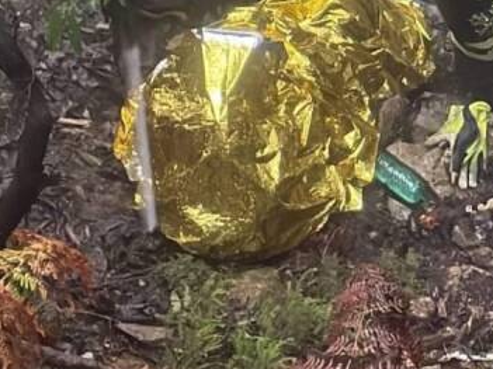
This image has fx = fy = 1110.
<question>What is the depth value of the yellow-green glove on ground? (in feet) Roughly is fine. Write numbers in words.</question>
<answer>Ten feet</answer>
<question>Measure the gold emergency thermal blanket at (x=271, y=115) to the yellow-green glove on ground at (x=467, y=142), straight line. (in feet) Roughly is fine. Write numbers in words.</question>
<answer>Two feet</answer>
